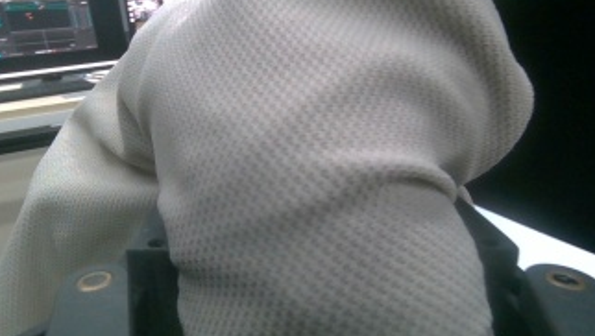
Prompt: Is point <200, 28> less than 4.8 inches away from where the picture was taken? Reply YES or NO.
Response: YES.

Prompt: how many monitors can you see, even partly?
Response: There's one, partly in view at the top left.

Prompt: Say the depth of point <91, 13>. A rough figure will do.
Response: 55 inches.

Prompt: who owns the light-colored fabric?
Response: I can't tell who owns it from the photo.

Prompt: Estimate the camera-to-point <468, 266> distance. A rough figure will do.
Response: 3 inches.

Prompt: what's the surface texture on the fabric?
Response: small bumpy waffle-like weave

